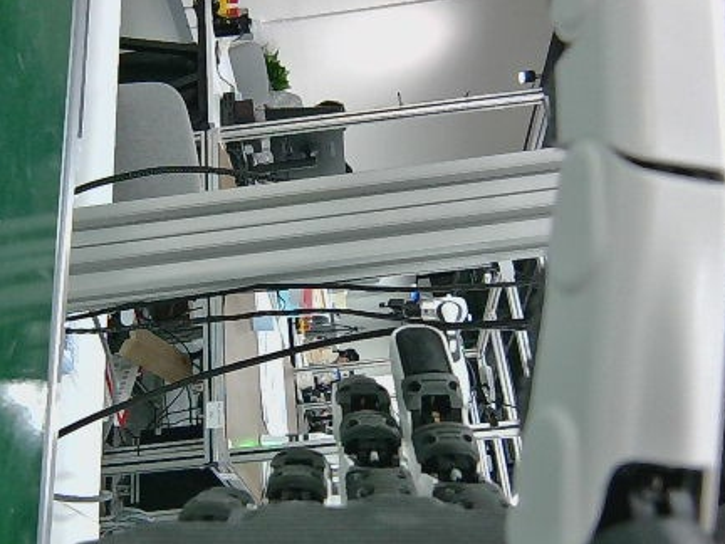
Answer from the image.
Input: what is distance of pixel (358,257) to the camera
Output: Approx. 47.1 centimetres
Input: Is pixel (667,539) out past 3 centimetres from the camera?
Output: Yes
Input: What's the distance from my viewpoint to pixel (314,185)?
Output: Approx. 49.0 centimetres
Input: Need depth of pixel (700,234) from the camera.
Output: Approx. 7.0 centimetres
